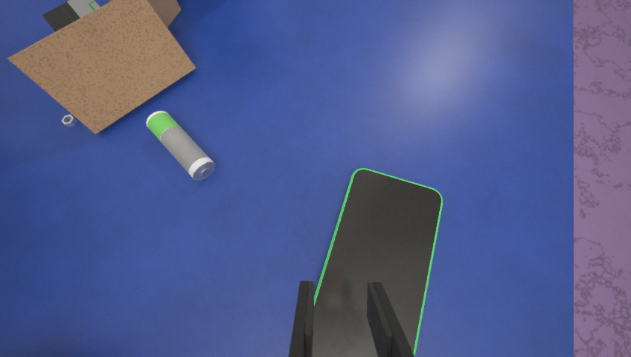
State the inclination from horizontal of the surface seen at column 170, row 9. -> 90°
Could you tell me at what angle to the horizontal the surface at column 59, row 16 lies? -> 0°
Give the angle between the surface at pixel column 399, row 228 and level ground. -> 0°
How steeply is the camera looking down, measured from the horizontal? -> 70°
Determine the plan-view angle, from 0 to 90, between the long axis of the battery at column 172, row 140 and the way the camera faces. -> 42°
